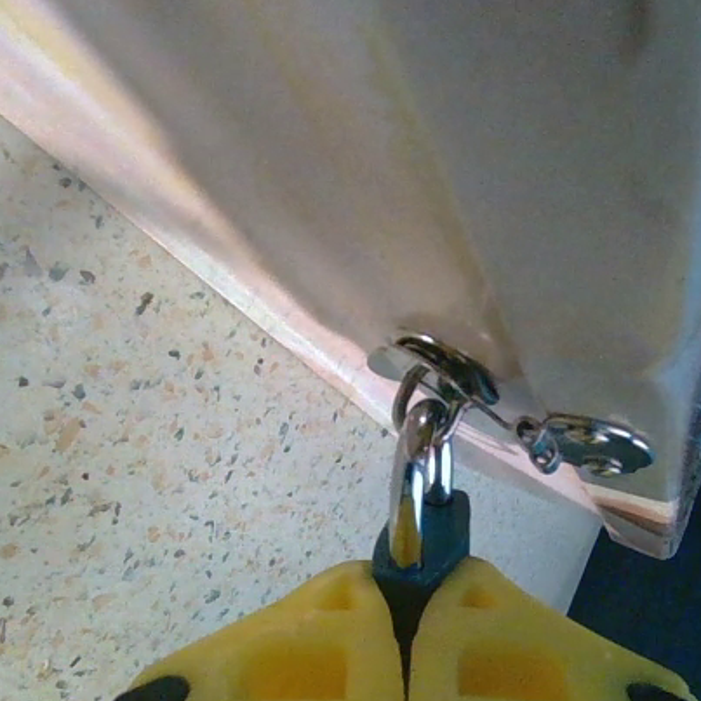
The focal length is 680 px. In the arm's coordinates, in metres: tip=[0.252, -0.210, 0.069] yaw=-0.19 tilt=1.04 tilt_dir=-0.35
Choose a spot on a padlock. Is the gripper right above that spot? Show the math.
Padlock: at (421, 540)
Where the gripper would land: (118, 452)
Offset right in the image ~ 0.001 m
Offset up in the image ~ 0.014 m (measured in the arm's xy plane; from this camera angle, the point appears below the landing spot)
Image right, in the arm's axes = (cos(yaw), sin(yaw)) = (cos(-0.19), sin(-0.19)) = (0.982, -0.189)
Image up, in the arm's axes = (-sin(yaw), cos(yaw)) = (0.189, 0.982)
Move = offset right * image right + offset up * image up = 0.001 * (0.982, -0.189) + 0.014 * (0.189, 0.982) = (0.004, 0.014) m
New position = tip + move = (0.252, -0.210) + (0.004, 0.014) = (0.256, -0.196) m
Distance to move = sqrt(0.004**2 + 0.014**2) = 0.015 m
Lined up (within 0.02 m)? 0.015 < 0.02, so yes
